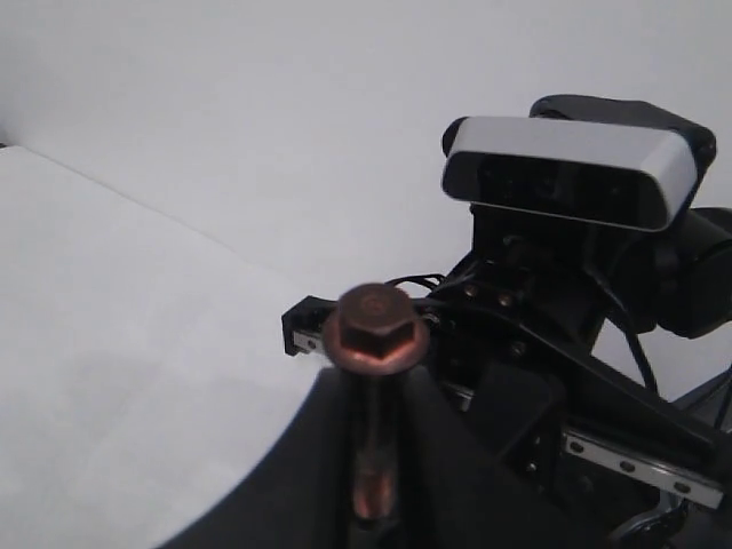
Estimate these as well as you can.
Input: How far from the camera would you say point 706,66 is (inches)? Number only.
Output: 22.5
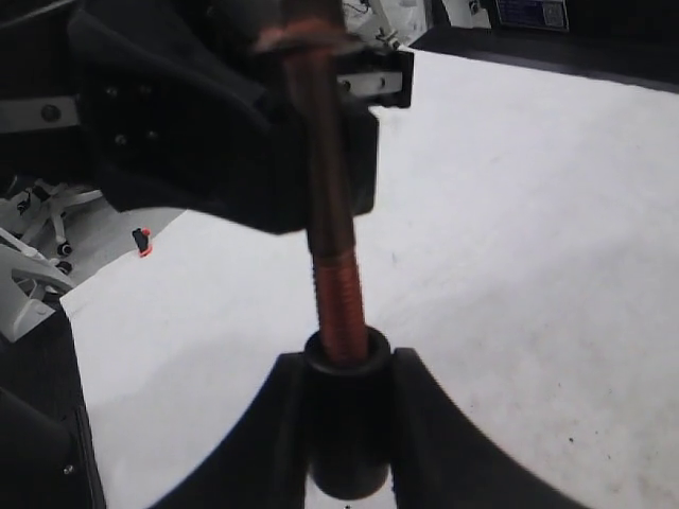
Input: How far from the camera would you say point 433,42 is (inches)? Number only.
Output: 31.5
